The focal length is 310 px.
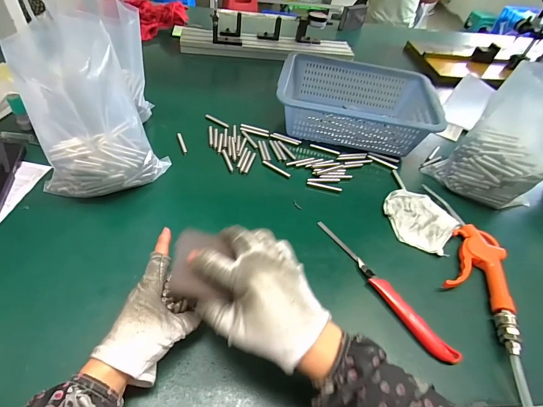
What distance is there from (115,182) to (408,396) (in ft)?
1.38

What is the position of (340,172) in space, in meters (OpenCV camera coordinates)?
(0.122, -0.056, 0.558)

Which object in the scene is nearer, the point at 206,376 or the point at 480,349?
the point at 206,376

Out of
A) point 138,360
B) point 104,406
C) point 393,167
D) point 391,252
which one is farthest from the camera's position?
point 393,167

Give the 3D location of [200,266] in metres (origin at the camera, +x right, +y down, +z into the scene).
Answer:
(-0.068, 0.060, 0.292)

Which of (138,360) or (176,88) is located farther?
(176,88)

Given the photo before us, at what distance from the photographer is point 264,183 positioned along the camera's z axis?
0.52m

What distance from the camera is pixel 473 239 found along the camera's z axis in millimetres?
475

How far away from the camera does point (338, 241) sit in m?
0.45

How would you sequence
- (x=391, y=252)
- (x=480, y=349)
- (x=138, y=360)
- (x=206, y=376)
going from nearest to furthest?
(x=138, y=360) < (x=206, y=376) < (x=480, y=349) < (x=391, y=252)

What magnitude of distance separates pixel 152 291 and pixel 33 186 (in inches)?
12.18

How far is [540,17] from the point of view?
0.95 m

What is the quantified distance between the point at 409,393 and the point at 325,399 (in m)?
0.07

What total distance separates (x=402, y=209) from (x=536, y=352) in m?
0.55

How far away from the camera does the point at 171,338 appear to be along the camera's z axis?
0.29m

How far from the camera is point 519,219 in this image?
0.67m

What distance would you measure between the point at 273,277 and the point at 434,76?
95.1 cm

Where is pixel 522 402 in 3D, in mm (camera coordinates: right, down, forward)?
(266, 212, 340)

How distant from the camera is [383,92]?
71.5cm

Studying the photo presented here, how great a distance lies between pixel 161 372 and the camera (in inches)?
12.22

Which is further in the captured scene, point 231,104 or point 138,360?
point 231,104

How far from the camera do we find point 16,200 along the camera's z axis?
43.6cm

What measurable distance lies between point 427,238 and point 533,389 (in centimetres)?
57.0
